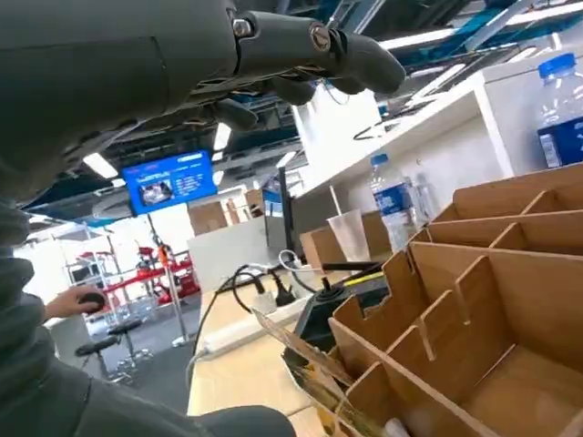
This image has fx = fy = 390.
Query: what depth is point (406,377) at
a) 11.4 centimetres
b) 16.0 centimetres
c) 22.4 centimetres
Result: b) 16.0 centimetres
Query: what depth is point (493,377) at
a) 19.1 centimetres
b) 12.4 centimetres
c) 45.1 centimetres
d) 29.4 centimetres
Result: a) 19.1 centimetres
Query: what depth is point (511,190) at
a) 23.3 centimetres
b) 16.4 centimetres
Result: a) 23.3 centimetres
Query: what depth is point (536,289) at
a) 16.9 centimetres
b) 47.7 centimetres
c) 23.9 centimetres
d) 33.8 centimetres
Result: a) 16.9 centimetres
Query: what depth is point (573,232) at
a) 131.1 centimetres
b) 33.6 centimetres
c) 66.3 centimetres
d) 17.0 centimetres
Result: d) 17.0 centimetres
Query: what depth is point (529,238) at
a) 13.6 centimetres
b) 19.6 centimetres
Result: b) 19.6 centimetres
